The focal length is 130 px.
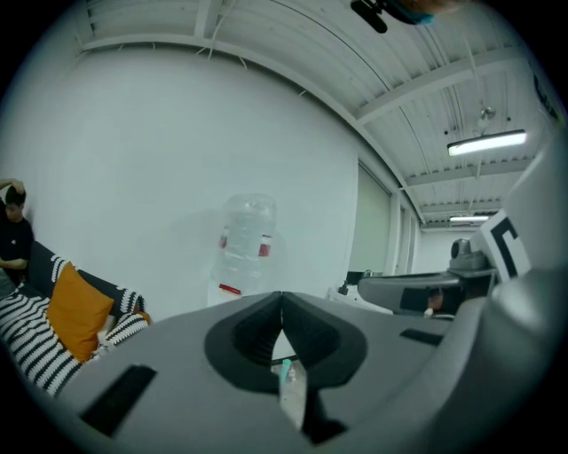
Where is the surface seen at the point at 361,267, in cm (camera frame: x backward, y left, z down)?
(-172.6, -112.8, 59.5)

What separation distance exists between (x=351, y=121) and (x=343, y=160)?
0.565 meters

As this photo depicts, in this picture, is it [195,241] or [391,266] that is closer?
[195,241]

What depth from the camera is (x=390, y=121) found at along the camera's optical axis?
3.930 feet

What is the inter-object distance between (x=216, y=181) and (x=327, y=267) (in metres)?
1.110

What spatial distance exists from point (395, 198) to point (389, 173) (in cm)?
66.4

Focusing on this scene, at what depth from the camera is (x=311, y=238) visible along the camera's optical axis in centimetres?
106.8

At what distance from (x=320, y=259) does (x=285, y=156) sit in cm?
90.3

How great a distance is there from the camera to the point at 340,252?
48.80 inches

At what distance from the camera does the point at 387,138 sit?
1489mm

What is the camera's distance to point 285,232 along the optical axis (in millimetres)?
960

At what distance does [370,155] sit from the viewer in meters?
1.708

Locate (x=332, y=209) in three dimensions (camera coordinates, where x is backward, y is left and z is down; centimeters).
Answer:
(-120.1, -45.7, -15.4)

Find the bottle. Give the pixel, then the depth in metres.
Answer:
(246, 239), 0.556 metres

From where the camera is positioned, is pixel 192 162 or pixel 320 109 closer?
pixel 192 162

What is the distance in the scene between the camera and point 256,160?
0.876 meters

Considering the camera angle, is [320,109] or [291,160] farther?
[320,109]

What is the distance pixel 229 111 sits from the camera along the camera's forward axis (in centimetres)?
78.3
